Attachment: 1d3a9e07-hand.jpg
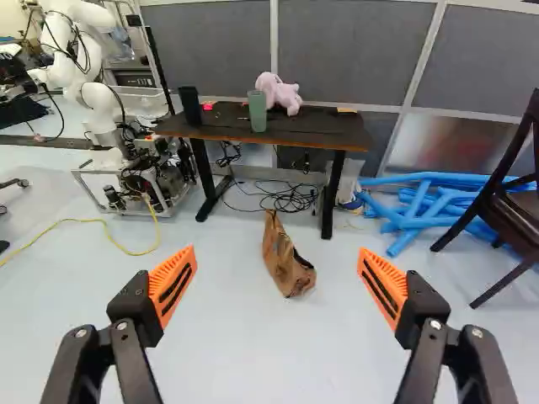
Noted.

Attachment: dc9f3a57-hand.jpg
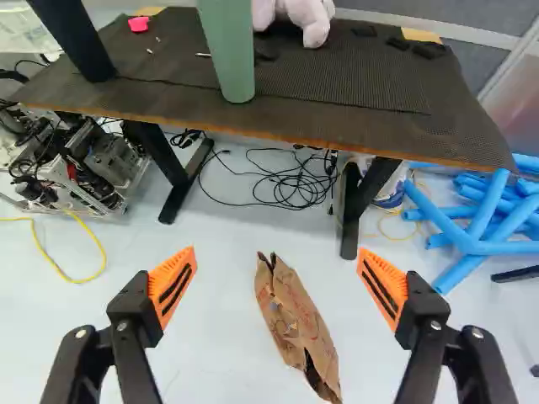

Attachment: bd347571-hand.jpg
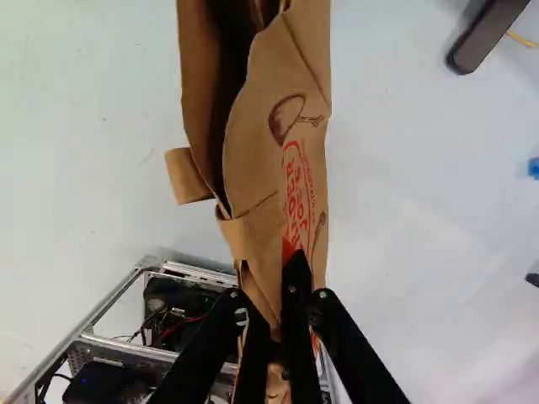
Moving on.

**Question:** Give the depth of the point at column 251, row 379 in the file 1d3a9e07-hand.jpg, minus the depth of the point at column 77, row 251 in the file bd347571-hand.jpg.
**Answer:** 0.3 feet.

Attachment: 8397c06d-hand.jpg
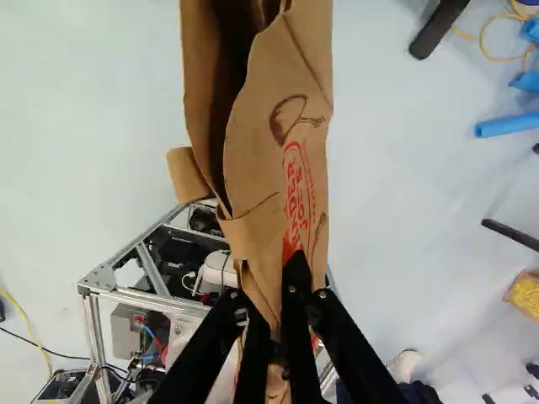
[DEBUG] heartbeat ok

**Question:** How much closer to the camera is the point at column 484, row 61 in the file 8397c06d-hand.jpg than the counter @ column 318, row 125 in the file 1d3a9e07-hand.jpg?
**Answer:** 1.3 feet.

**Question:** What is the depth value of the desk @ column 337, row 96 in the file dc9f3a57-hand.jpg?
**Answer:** 1.4 feet.

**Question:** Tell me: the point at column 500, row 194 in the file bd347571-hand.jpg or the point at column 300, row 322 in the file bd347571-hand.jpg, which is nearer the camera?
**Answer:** The point at column 300, row 322 in the file bd347571-hand.jpg.

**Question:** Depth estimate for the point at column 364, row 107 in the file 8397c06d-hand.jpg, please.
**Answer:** 2.4 feet.

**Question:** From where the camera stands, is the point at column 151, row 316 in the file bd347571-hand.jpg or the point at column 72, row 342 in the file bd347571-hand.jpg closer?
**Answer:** The point at column 72, row 342 in the file bd347571-hand.jpg.

